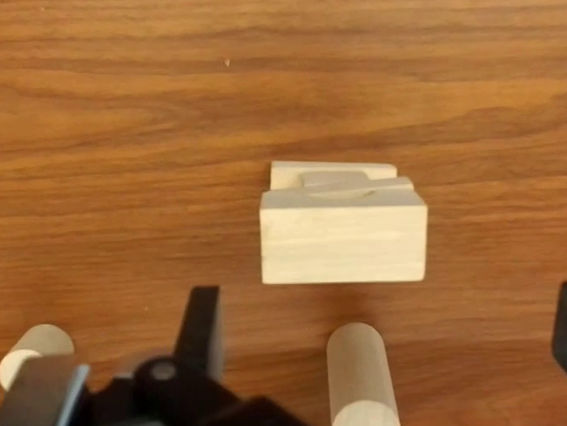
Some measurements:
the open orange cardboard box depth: No open orange cardboard box in view.
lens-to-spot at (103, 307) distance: 13 in.
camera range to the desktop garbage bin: Not found.
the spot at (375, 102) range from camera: 12 in.
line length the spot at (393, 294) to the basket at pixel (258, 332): Not in frame.
